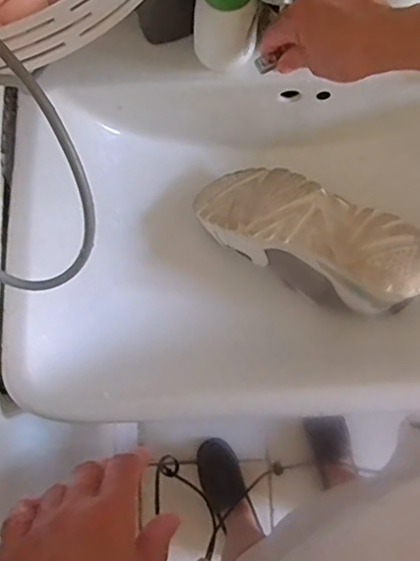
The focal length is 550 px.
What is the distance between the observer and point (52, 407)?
1.778ft

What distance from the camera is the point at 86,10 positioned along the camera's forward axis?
364mm

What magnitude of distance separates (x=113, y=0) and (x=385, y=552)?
39.6cm

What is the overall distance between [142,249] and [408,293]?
297 mm

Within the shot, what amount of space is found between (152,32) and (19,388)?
0.386 m

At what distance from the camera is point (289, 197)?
624 mm

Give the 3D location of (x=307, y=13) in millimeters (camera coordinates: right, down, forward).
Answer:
(76, -209, 415)

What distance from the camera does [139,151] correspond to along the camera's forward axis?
0.641 meters

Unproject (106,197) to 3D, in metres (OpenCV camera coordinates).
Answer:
(-0.117, -0.095, 0.621)

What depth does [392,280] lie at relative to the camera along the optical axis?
54.5cm

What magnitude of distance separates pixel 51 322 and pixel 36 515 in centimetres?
25.4

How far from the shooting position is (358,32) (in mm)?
394

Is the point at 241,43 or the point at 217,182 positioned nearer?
the point at 241,43

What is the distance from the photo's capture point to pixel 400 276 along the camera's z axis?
54.7cm

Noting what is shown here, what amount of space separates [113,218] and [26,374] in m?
0.196

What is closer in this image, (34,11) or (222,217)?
(34,11)

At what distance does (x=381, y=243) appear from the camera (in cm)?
56.6

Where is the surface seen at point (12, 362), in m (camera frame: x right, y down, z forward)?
(-0.186, 0.076, 0.530)

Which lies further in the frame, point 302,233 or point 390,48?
point 302,233

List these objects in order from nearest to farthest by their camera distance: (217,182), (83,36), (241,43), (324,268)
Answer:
1. (83,36)
2. (241,43)
3. (324,268)
4. (217,182)

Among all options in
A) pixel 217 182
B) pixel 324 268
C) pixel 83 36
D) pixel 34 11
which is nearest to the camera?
pixel 34 11

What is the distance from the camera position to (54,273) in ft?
1.775

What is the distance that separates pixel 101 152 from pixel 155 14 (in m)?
0.158
